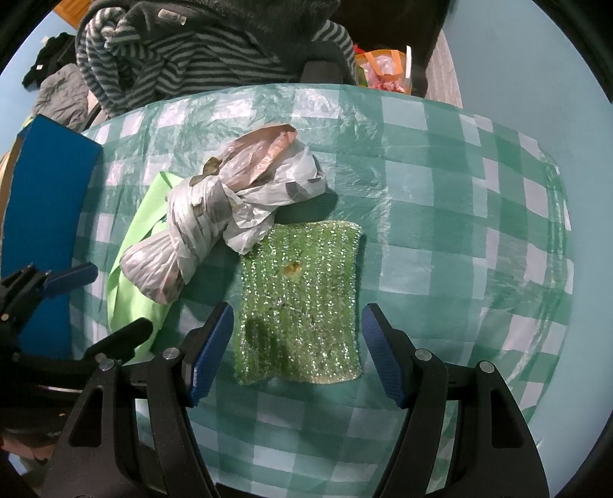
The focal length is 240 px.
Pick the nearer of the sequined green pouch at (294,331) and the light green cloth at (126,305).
The sequined green pouch.
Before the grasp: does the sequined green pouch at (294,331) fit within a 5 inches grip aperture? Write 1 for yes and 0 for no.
1
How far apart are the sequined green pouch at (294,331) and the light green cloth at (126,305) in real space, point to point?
Around 6.2 inches.
